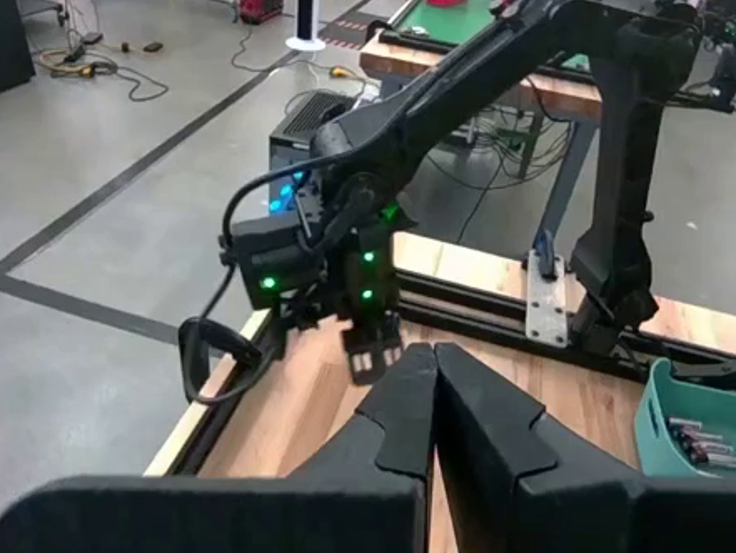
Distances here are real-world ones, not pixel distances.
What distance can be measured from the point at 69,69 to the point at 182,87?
68.2 cm

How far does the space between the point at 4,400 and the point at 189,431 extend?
132.3 centimetres

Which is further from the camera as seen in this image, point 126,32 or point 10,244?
point 126,32

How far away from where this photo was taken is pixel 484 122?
2751mm

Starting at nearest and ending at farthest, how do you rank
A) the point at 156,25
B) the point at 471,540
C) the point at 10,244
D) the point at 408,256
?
the point at 471,540 < the point at 408,256 < the point at 10,244 < the point at 156,25

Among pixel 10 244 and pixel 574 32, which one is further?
pixel 10 244

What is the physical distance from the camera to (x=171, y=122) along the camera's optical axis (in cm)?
290.3

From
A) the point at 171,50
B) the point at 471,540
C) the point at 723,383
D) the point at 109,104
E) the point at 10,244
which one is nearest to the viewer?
the point at 471,540

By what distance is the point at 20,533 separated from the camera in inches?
1.43

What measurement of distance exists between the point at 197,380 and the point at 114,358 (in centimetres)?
119.3

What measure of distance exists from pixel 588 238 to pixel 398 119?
0.296 meters

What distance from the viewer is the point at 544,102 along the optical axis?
1.456m

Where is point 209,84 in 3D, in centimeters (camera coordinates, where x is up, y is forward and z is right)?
(117.7, 334.1, -96.8)

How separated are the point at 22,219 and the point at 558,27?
7.545 ft

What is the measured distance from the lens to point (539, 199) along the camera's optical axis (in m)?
2.470

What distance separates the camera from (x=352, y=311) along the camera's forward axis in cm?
51.5

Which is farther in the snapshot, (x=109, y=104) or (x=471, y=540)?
(x=109, y=104)

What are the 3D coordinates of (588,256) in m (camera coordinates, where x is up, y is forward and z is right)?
(0.022, 0.591, 0.246)

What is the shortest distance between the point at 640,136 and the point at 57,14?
4503 mm

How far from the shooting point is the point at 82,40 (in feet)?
11.666

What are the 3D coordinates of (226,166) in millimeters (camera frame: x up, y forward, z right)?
(530, 2625, -678)

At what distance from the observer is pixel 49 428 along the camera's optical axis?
146.3 cm

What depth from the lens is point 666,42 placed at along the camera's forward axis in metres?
0.390
